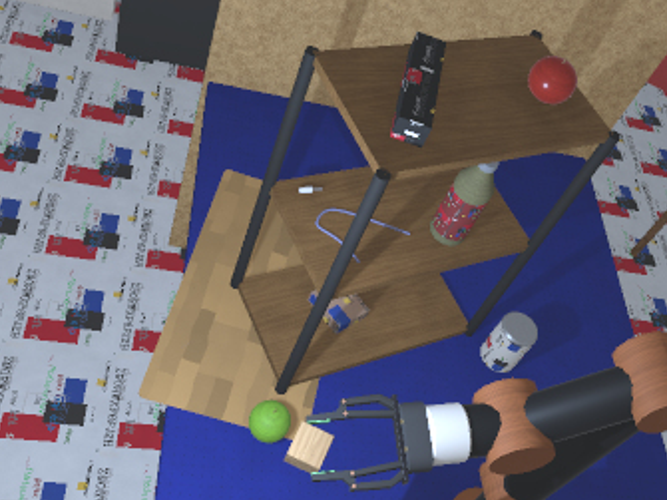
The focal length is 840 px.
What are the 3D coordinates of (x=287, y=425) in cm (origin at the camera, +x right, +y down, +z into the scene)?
(-7.2, 28.2, 138.0)

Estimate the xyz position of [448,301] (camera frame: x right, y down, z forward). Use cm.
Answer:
(23.0, 10.3, 166.2)

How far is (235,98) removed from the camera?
6.104 ft

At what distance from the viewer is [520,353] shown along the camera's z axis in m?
1.554

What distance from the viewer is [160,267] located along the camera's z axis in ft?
7.536

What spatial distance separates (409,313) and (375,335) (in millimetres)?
92

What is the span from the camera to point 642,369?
997mm

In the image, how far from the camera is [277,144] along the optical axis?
1.267 meters

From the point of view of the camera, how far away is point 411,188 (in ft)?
4.676

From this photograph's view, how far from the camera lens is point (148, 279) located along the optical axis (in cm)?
226.6

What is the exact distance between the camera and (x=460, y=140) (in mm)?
1108

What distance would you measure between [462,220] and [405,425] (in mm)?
395

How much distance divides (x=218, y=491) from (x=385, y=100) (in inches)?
26.07

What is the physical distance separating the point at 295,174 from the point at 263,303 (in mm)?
348

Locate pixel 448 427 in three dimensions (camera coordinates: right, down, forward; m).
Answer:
(0.143, 0.219, 1.040)

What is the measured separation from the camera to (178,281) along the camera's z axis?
2286 millimetres
